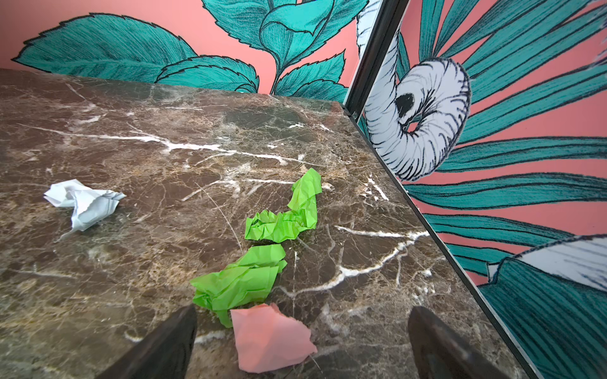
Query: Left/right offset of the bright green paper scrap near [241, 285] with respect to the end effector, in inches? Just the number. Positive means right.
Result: -1.6
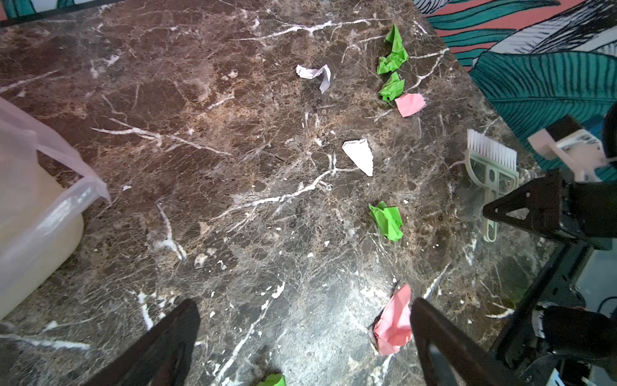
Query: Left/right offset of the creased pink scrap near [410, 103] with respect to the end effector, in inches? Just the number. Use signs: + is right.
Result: 7.7
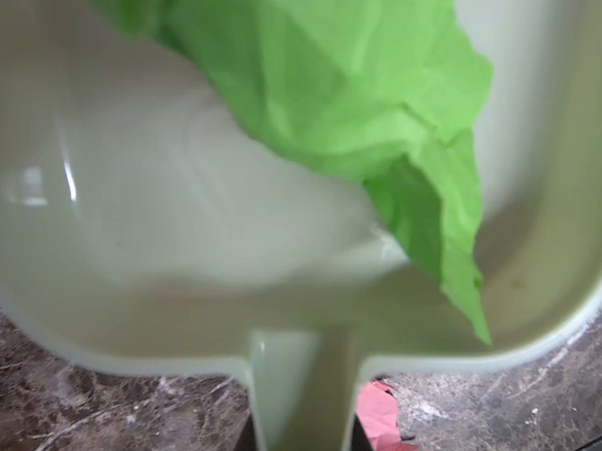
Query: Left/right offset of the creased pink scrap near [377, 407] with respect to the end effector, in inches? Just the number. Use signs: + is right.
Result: 2.7
